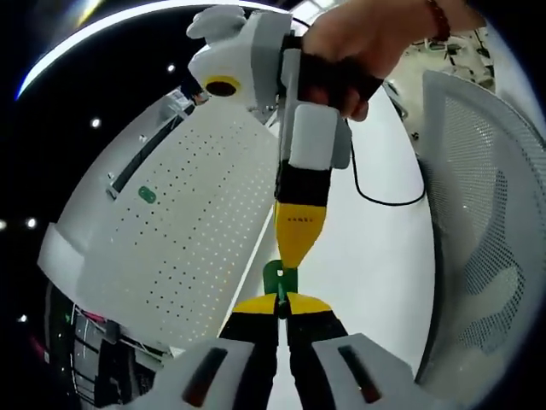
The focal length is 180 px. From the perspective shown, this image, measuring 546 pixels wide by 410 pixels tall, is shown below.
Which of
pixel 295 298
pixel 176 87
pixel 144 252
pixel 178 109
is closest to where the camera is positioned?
pixel 295 298

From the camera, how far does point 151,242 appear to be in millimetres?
312

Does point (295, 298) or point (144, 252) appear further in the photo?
point (144, 252)

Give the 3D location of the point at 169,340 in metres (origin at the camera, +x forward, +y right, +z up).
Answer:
(0.276, -0.250, -0.303)

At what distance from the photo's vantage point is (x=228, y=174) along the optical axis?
1.549 ft

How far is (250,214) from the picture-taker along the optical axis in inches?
19.68

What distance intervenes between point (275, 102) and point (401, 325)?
0.936 ft

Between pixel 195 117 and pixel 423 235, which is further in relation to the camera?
pixel 195 117

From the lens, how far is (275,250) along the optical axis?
0.433 m

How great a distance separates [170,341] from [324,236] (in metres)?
0.431

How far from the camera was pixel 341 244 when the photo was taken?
0.306 meters

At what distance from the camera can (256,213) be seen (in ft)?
1.687

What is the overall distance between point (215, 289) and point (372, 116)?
66.7 centimetres

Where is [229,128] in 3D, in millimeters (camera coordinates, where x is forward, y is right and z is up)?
(495, -147, 243)

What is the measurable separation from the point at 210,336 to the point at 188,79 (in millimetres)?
4434

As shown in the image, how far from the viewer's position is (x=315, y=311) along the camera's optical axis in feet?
0.256

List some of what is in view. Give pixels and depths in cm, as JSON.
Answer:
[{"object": "white table", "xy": [375, 256], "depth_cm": 24.4}]

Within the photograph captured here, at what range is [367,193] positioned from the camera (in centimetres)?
32.7
